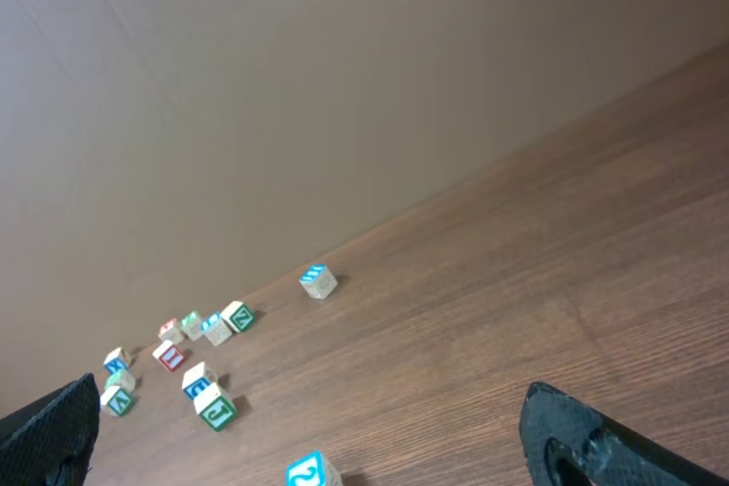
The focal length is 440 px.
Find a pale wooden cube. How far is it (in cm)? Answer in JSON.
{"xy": [199, 377], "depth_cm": 49.3}
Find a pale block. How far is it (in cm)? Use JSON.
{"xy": [216, 331], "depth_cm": 60.0}
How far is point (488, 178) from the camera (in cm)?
55.7
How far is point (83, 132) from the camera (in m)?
0.60
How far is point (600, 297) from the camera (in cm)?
31.3
